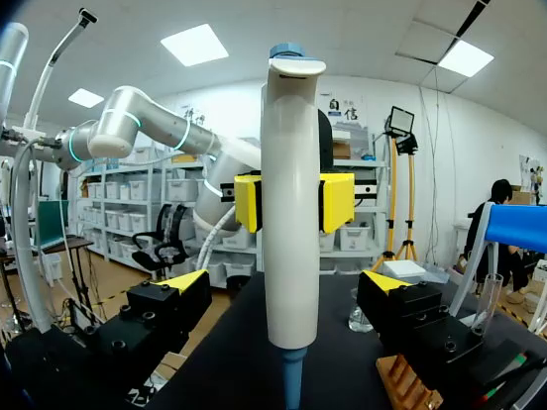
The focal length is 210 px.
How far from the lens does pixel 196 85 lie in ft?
8.43

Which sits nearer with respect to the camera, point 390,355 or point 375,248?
point 390,355

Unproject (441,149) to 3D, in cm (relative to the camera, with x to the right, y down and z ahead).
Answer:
(218.8, -72.4, 201.2)

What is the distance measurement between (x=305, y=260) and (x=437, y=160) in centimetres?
290.7

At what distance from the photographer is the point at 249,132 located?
96.80 inches

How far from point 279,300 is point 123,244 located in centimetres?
311.6

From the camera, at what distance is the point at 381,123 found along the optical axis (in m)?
2.17

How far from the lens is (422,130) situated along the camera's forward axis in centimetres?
205.9

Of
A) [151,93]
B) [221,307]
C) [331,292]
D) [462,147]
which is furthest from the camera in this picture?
[151,93]

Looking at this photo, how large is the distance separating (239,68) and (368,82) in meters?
1.68

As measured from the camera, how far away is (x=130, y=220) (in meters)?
2.29

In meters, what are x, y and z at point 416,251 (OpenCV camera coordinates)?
(1.733, 0.579, 2.073)

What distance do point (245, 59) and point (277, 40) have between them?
0.53 meters

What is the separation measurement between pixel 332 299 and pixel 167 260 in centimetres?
153.4

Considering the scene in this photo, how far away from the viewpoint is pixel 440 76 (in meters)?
1.65

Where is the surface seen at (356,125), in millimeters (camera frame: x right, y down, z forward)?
(978, -951, 2227)

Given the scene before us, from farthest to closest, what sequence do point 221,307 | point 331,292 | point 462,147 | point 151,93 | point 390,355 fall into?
1. point 151,93
2. point 462,147
3. point 221,307
4. point 331,292
5. point 390,355

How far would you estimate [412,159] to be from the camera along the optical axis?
173.0cm

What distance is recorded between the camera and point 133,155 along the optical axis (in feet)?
7.27

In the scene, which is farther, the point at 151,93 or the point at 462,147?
the point at 151,93

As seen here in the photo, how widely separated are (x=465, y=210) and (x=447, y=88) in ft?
5.79

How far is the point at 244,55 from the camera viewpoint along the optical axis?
195.4 centimetres

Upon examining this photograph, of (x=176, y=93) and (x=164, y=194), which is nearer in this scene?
(x=164, y=194)
